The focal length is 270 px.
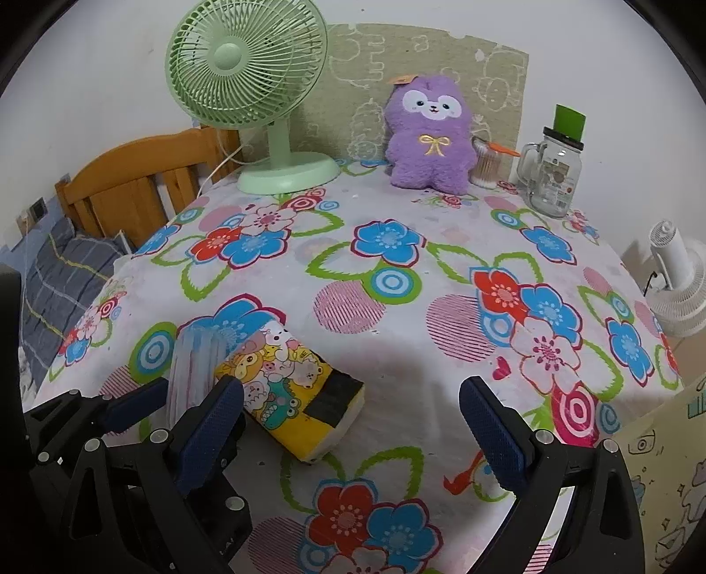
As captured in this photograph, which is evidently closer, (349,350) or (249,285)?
(349,350)

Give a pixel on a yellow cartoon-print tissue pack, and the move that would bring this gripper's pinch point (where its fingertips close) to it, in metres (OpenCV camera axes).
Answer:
(287,392), offset (-0.033, 0.009, 0.001)

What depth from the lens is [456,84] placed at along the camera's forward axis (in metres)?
0.331

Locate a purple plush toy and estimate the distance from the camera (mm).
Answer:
[428, 141], 325 mm

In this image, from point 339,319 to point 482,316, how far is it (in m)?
0.111

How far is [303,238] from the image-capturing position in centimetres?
27.5

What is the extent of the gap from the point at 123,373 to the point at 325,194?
1.050ft

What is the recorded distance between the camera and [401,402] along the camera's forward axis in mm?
151

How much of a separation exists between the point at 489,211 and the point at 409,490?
1.149 ft

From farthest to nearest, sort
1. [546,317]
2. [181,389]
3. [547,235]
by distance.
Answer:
[547,235] > [546,317] > [181,389]

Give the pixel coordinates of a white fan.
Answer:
[675, 282]

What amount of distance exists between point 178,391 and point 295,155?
1.418ft

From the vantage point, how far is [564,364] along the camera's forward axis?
6.18 inches

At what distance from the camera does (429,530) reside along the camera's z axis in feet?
0.318

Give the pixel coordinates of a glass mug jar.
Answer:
(551, 176)

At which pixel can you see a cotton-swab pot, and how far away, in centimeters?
[485,168], 37.3 centimeters

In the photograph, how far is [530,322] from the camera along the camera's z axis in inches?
7.48

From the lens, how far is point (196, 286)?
0.225 meters

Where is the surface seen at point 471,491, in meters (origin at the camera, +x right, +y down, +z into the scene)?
(0.065, 0.101, 0.109)

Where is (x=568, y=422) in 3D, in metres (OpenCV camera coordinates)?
(0.148, 0.081, 0.127)

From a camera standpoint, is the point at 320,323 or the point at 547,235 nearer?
the point at 320,323

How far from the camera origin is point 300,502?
0.110 metres

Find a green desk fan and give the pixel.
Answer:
(260,102)
